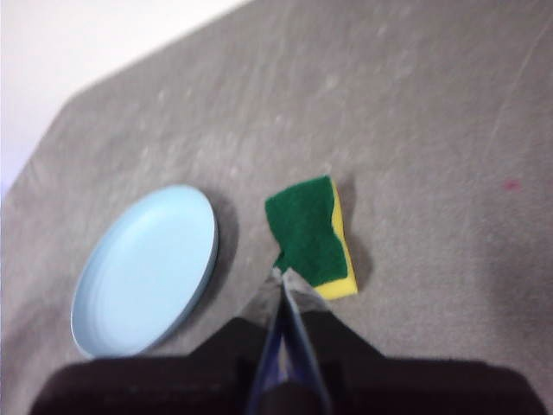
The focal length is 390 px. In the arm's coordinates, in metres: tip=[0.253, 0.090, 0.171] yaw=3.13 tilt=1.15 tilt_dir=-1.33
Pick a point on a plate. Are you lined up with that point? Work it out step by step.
Plate: at (145, 271)
Spot straight below the gripper: (407, 401)
Gap right in the picture ≈ -0.258 m
Gap up in the picture ≈ 0.163 m
Picture right, in the arm's axes = (cos(yaw), sin(yaw)) = (cos(3.13), sin(3.13)) = (-1.000, 0.012)
Picture up, in the arm's axes = (-sin(yaw), cos(yaw)) = (-0.012, -1.000)
Move = gap right × picture right + gap up × picture up = -0.258 × (-1.000, 0.012) + 0.163 × (-0.012, -1.000) = (0.256, -0.166) m
New position = tip + move = (0.253, 0.090) + (0.256, -0.166) = (0.509, -0.076) m
Distance to move = √(0.256² + (-0.166)²) = 0.305 m
Lined up (within 0.02 m)? 0.305 ≥ 0.02, so no
